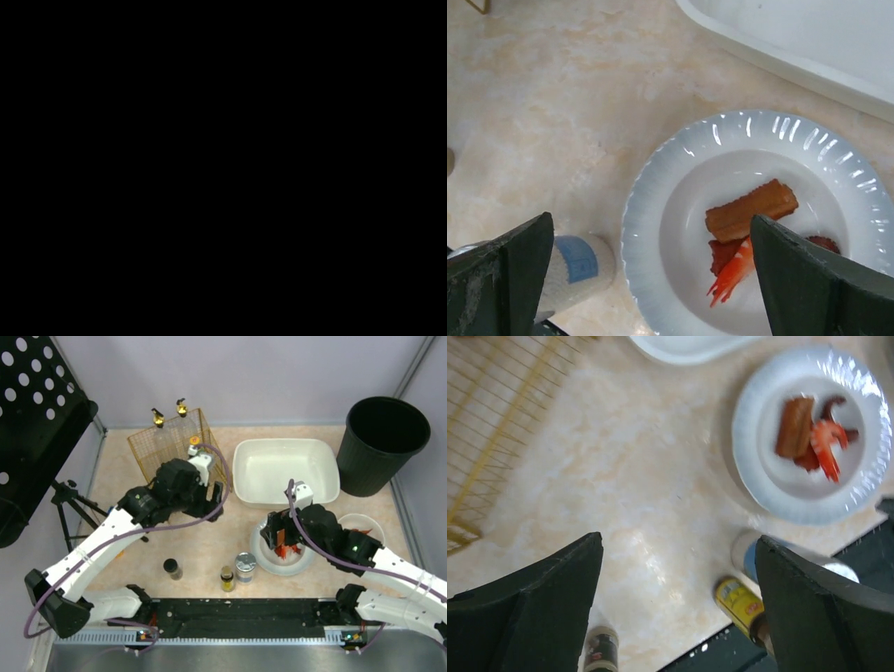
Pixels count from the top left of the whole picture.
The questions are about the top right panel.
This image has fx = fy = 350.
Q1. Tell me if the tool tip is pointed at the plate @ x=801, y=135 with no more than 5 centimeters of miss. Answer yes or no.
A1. no

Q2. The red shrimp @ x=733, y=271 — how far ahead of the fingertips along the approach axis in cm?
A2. 3.3 centimeters

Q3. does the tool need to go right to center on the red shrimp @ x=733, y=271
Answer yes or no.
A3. yes

